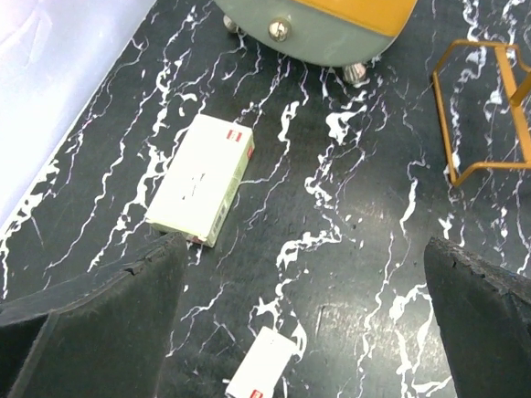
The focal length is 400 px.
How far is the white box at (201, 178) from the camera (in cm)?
34.4
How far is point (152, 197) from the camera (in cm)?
37.1
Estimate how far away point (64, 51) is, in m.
0.397
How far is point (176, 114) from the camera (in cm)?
41.1
